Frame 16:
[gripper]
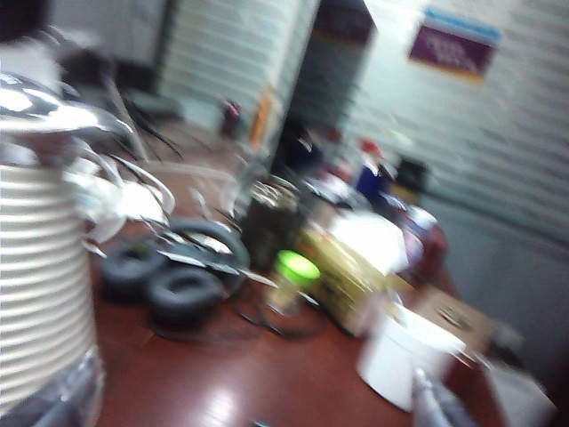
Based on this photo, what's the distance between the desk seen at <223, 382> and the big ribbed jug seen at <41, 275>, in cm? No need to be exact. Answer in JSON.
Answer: {"answer_cm": 25}
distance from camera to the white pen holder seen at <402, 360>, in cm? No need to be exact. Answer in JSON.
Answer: {"answer_cm": 48}
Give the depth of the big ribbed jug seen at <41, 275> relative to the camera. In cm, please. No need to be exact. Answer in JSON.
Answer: {"answer_cm": 26}
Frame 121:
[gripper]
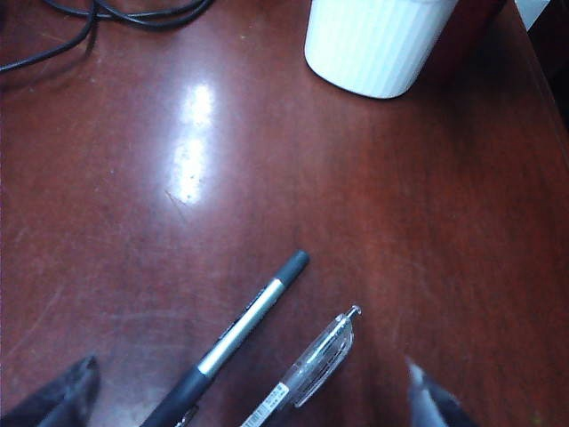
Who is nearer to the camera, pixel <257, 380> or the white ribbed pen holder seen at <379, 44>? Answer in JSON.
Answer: {"answer": "pixel <257, 380>"}
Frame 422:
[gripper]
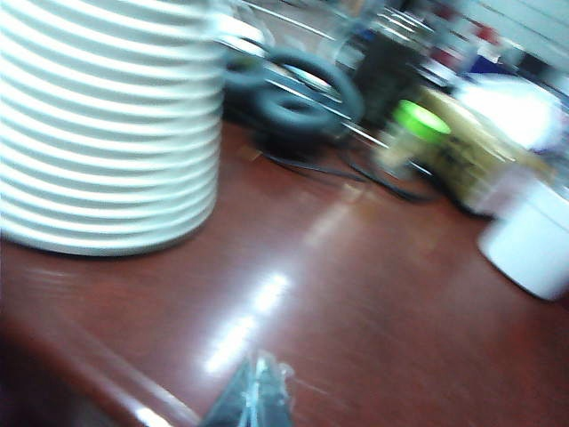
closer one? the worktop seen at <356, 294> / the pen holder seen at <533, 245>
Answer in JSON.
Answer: {"answer": "worktop"}
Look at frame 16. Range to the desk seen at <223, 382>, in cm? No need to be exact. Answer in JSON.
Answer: {"answer_cm": 44}
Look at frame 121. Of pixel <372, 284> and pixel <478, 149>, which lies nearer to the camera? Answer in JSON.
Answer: {"answer": "pixel <372, 284>"}
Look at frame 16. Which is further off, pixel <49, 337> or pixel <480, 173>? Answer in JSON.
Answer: {"answer": "pixel <480, 173>"}
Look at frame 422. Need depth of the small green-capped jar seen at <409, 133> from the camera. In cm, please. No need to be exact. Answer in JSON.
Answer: {"answer_cm": 49}
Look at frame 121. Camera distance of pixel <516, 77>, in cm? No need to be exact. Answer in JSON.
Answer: {"answer_cm": 33}
